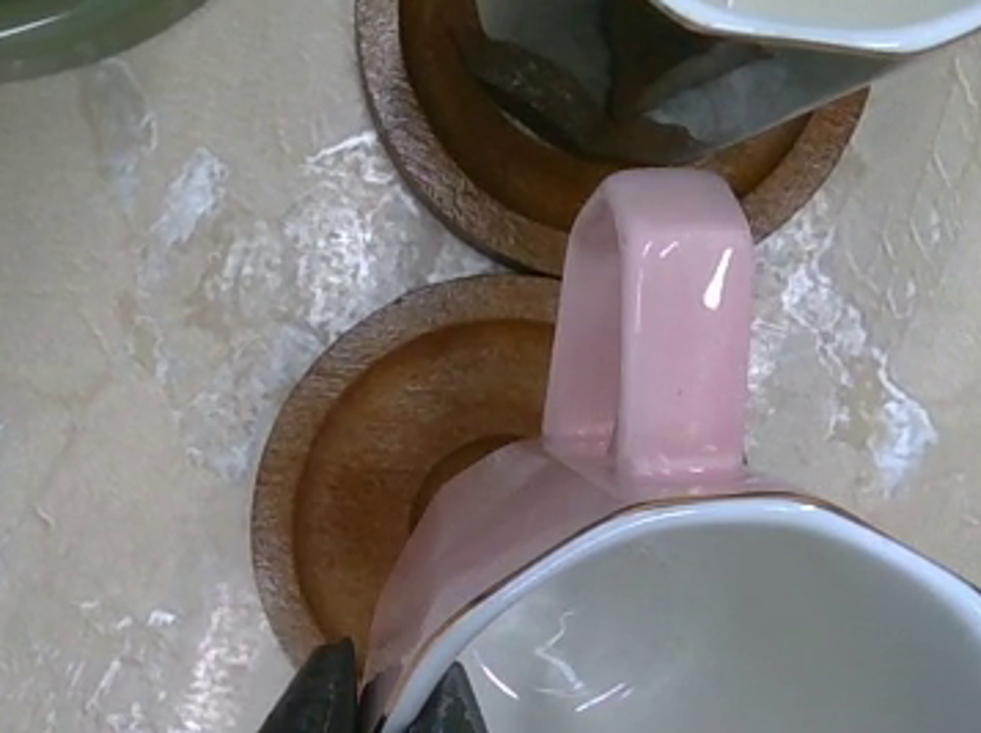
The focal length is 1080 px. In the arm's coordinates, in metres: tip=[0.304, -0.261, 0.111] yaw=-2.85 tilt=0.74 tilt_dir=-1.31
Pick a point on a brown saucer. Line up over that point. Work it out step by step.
Brown saucer: pixel (435, 382)
Where the gripper would land: (395, 576)
Gap right in the picture ≈ 0.008 m
Gap up in the picture ≈ 0.041 m
Picture right, in the arm's axes = (cos(yaw), sin(yaw)) = (cos(-2.85), sin(-2.85)) = (-0.958, -0.287)
Picture up, in the arm's axes = (-sin(yaw), cos(yaw)) = (0.287, -0.958)
Move = gap right · picture right + gap up · picture up = 0.008 · (-0.958, -0.287) + 0.041 · (0.287, -0.958) = (0.004, -0.042) m
New position = tip + move = (0.304, -0.261) + (0.004, -0.042) = (0.308, -0.303) m
Length of the move = √(0.004² + (-0.042)²) = 0.042 m
Already lined up (within 0.02 m)? 0.042 ≥ 0.02, so no
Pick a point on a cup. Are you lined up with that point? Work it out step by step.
Cup: pixel (765, 706)
Where the gripper would land: (395, 576)
Gap right in the picture ≈ 0.056 m
Gap up in the picture ≈ -0.007 m
Picture right, in the arm's axes = (cos(yaw), sin(yaw)) = (cos(-2.85), sin(-2.85)) = (-0.958, -0.287)
Picture up, in the arm's axes = (-sin(yaw), cos(yaw)) = (0.287, -0.958)
Move = gap right · picture right + gap up · picture up = 0.056 · (-0.958, -0.287) + (-0.007) · (0.287, -0.958) = (-0.056, -0.009) m
New position = tip + move = (0.304, -0.261) + (-0.056, -0.009) = (0.248, -0.270) m
Length of the move = √((-0.056)² + (-0.009)²) = 0.057 m
Lined up (within 0.02 m)? 0.057 ≥ 0.02, so no
